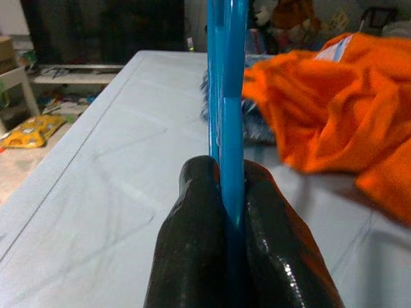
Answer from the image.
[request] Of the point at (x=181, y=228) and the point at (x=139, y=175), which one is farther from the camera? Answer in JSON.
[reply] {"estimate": "point at (x=139, y=175)"}
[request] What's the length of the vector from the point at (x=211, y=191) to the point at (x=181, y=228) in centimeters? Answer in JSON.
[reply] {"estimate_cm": 1.5}
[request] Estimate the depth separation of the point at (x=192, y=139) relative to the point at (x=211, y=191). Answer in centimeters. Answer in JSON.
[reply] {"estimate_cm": 23.4}
